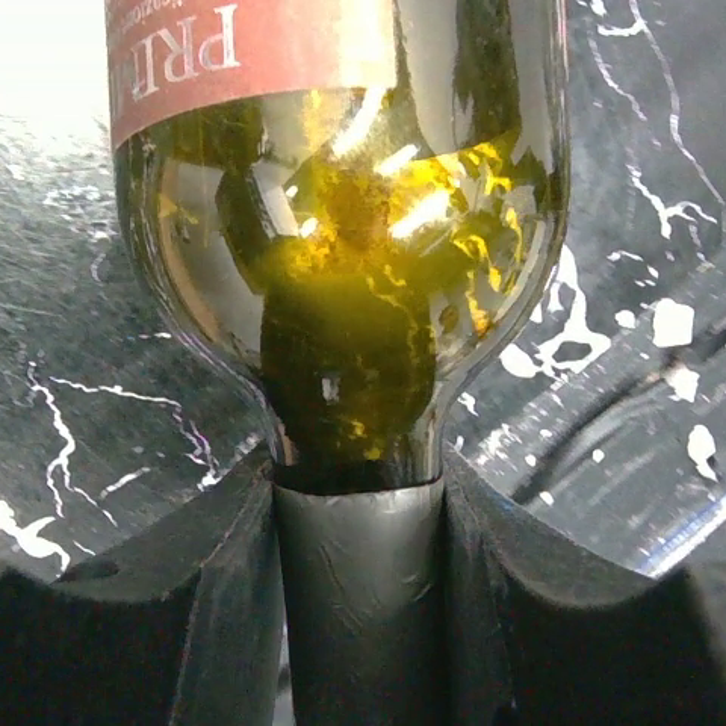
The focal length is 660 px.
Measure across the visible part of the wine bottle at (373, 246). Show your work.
True size ≈ 6.6 cm
Edge pixels: (130, 246), (558, 246)
Apparent size = 558 - 130 = 428 px
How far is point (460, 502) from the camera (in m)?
0.101
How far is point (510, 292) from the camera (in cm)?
9.9
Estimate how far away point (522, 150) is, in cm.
9.3
